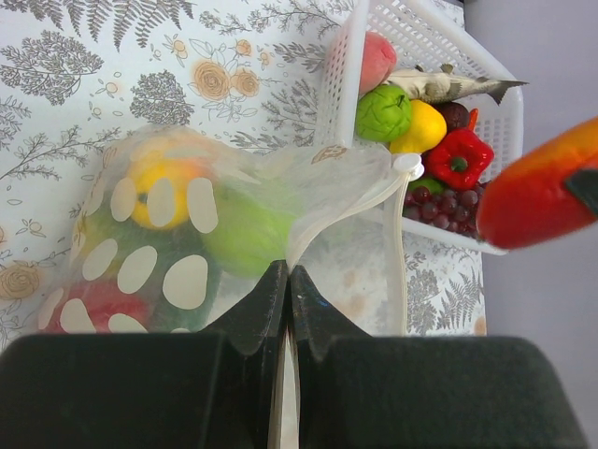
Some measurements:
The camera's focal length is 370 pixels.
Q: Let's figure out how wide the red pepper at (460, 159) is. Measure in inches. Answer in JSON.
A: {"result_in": 2.6}
